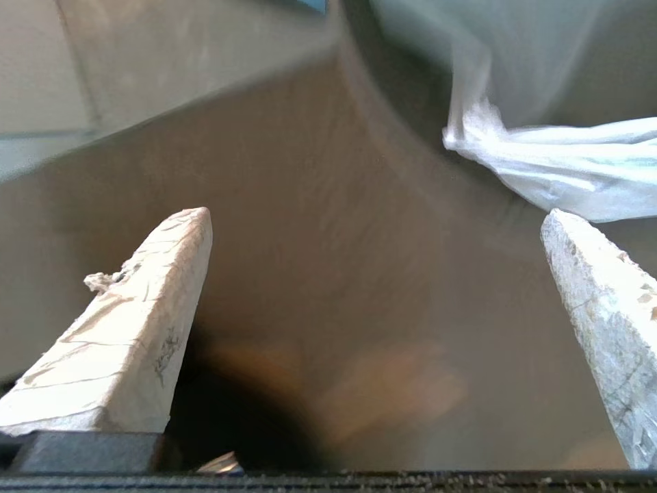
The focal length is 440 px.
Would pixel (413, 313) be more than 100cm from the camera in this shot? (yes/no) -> no
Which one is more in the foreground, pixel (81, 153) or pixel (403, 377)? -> pixel (403, 377)
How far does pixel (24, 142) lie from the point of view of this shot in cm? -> 83.6cm
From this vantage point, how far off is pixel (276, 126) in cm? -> 57.4cm
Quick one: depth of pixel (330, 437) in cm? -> 66.9cm
